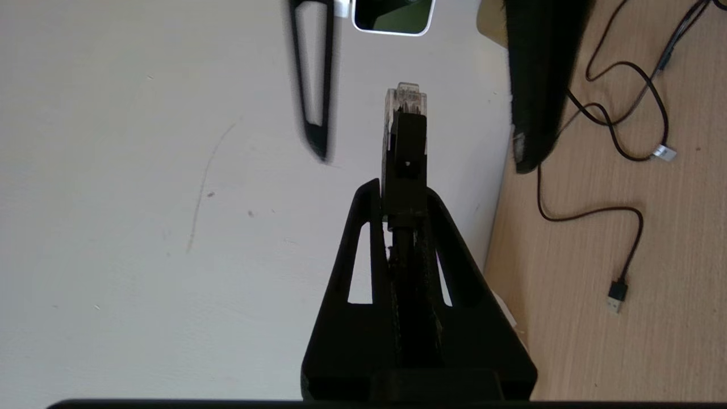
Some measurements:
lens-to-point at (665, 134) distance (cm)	33.7
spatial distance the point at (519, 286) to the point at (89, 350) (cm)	47.6
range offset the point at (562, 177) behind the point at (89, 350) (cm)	8.1
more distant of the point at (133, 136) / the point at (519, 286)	point at (519, 286)
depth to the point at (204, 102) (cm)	41.7
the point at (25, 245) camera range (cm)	35.2
